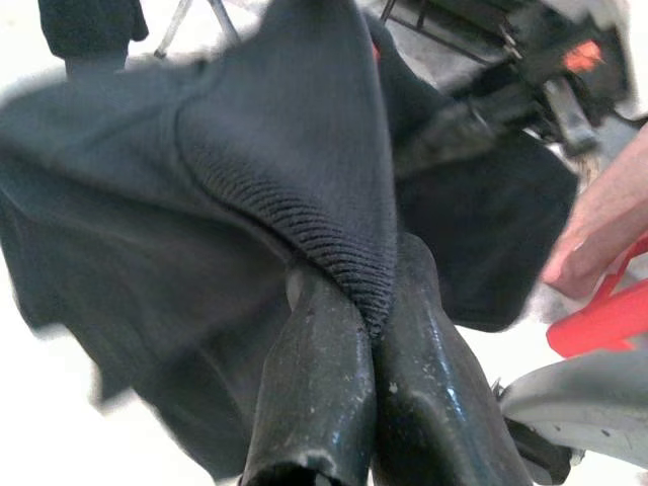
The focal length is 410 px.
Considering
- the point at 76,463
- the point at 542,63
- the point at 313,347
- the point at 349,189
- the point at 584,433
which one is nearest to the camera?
the point at 313,347

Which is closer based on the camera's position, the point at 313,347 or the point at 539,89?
the point at 313,347

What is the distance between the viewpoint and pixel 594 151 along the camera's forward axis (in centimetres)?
16.8

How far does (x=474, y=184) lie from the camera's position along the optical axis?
0.20m

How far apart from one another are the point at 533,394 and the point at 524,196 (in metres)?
0.26

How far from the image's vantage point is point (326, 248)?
0.07m

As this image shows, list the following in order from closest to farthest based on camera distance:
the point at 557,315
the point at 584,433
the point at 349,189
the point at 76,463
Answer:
the point at 349,189 → the point at 584,433 → the point at 76,463 → the point at 557,315

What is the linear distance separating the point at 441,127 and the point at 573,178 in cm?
7.6

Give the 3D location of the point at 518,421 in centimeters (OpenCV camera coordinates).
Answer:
(19.0, 17.3, 40.2)

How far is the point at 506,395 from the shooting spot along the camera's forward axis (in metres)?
0.42

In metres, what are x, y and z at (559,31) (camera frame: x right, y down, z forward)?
(0.088, -0.081, 0.154)

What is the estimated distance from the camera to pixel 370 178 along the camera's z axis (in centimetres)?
8.3

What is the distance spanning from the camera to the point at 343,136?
0.317 ft

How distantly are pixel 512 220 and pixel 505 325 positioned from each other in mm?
61

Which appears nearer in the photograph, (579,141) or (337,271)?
(337,271)

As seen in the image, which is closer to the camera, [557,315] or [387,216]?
[387,216]

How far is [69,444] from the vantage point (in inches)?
26.56

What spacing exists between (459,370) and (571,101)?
0.15 metres

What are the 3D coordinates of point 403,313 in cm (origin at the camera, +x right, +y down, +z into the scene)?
(1.2, 1.1, 6.4)

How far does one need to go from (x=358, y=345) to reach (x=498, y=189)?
167 millimetres

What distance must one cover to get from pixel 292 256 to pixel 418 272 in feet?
0.07

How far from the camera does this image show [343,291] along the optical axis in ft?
0.22

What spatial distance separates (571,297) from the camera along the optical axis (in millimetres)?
960
